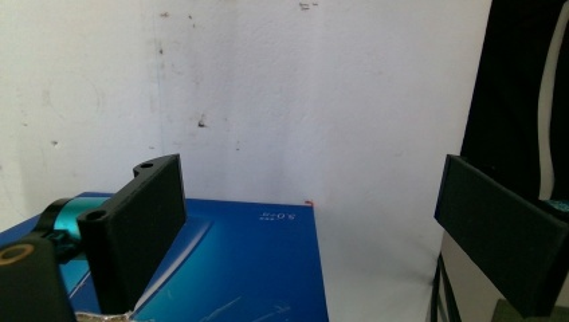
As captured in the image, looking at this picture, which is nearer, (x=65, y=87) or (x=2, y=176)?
(x=65, y=87)

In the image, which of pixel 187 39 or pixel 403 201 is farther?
pixel 403 201

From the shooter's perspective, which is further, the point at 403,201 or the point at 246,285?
the point at 403,201

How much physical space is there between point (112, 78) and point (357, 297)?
35.0 cm

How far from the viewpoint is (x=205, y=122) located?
287 millimetres

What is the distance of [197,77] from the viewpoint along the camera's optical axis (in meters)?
0.276

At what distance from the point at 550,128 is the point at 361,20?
0.945 feet

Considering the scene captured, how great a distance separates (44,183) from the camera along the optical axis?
309 millimetres

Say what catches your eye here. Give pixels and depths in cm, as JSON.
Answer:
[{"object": "blue box", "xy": [256, 269], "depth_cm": 20.0}]

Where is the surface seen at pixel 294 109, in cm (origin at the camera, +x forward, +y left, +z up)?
(28.2, -0.9, 5.0)

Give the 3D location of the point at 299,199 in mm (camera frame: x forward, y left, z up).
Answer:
(307, -16, -40)

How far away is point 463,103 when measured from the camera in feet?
0.909

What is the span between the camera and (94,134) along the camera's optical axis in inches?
11.56

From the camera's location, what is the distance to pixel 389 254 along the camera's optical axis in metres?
0.321

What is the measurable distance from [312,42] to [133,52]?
167mm

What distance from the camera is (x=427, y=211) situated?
0.307 meters

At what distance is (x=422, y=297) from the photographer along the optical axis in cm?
33.6

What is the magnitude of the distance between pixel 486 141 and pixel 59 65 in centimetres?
49.8
